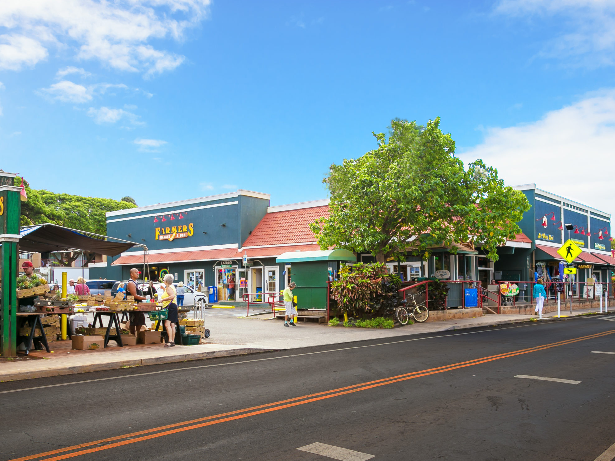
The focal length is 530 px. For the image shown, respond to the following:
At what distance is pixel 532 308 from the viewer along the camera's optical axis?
28.3 meters

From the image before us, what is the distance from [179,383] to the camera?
29.5ft

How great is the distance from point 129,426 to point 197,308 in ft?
37.8

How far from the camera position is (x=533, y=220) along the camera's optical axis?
110 feet

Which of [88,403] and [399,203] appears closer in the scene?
[88,403]

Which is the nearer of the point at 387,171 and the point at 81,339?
the point at 81,339

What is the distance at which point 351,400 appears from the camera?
24.7ft

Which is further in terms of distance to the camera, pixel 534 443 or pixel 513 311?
pixel 513 311

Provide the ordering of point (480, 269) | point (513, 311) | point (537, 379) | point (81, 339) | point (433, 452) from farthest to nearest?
point (480, 269) → point (513, 311) → point (81, 339) → point (537, 379) → point (433, 452)

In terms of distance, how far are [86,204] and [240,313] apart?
53.1 metres

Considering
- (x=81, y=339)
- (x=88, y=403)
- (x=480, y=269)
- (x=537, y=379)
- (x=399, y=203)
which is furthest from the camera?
(x=480, y=269)

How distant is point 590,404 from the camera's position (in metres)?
7.19

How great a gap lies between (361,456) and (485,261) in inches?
1181

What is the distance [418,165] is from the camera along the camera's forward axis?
67.0 feet

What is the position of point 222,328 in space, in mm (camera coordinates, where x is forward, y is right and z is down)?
(19572, -3103, 3572)

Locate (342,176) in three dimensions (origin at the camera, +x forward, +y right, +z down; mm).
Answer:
(22326, 1458, -2251)

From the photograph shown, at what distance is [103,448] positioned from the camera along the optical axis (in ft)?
17.8

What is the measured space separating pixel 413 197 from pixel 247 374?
449 inches

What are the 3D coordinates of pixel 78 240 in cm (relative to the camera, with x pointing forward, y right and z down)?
(1554, -652, 30)

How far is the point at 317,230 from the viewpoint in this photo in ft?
78.0

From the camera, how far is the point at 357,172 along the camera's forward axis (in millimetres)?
20570

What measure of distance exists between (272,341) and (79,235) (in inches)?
243

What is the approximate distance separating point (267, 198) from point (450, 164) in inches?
811
